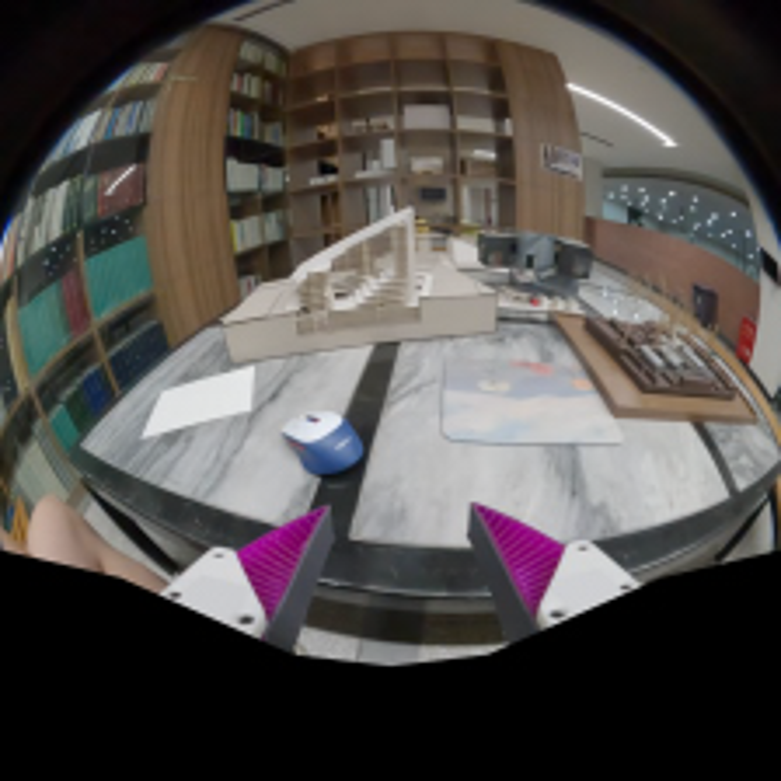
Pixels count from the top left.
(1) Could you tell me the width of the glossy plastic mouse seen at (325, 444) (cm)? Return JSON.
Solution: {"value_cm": 7}
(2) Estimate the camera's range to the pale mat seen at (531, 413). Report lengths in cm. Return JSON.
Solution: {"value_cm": 38}
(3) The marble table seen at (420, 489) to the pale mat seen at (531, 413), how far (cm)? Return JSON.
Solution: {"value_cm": 20}
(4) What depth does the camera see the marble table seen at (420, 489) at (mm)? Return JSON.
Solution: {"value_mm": 294}
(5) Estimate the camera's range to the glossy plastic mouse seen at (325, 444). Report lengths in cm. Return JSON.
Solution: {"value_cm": 31}
